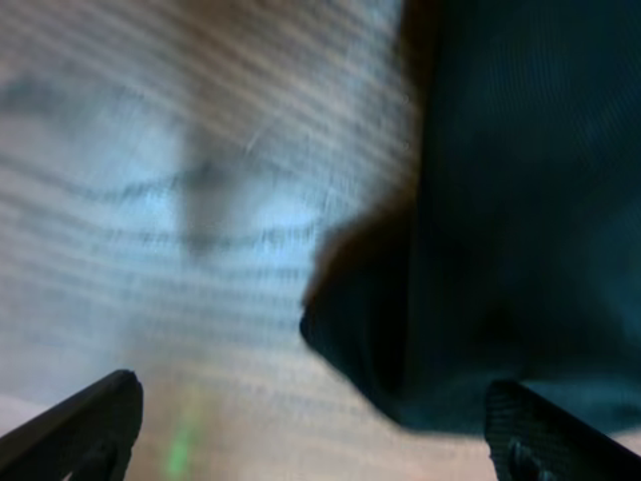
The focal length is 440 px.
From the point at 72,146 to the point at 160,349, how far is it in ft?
0.226

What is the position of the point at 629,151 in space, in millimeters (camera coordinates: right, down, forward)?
(65, -19, 91)

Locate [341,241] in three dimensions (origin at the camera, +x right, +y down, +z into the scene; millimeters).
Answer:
(5, 0, 111)

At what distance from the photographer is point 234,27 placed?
0.263ft

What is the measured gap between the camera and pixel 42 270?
11.5 centimetres

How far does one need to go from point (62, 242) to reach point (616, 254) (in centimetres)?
13.9

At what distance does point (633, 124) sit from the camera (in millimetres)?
87

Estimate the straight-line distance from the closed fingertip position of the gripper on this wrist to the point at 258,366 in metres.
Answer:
0.050

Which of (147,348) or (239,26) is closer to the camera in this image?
(239,26)

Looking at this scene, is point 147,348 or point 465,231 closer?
point 465,231

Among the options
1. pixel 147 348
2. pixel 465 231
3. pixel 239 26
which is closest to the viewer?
pixel 239 26

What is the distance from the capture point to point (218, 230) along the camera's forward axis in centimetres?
10.8

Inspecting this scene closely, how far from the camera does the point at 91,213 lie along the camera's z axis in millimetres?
104

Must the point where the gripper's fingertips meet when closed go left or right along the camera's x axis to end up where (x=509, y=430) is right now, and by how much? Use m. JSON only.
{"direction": "right", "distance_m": 0.039}

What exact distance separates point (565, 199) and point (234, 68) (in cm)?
7.8

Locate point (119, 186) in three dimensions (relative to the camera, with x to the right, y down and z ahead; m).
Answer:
(-0.047, -0.013, 0.100)

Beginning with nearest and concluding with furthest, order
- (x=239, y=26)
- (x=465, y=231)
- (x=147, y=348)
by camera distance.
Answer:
(x=239, y=26) → (x=465, y=231) → (x=147, y=348)

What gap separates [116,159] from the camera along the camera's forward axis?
3.78 inches

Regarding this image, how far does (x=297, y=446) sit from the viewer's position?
0.567 feet

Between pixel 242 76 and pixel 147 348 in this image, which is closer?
pixel 242 76

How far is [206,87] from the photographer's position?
0.087m

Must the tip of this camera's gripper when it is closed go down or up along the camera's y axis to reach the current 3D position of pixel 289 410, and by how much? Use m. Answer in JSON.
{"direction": "down", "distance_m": 0.028}

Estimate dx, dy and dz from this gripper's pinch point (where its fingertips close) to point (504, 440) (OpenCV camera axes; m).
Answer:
(0.039, 0.007, -0.007)

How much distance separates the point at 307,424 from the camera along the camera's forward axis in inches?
6.40

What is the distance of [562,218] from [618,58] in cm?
3.5

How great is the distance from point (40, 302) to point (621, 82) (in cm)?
15.1

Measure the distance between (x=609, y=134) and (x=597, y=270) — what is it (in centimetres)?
3.7
